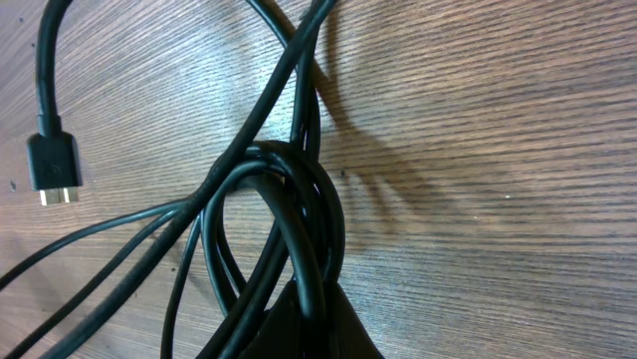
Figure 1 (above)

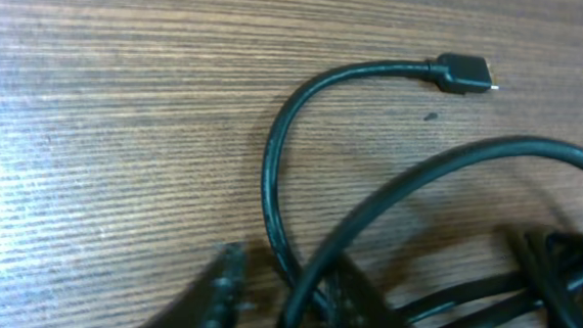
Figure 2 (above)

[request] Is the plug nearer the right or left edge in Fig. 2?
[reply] right
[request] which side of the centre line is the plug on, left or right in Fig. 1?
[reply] left
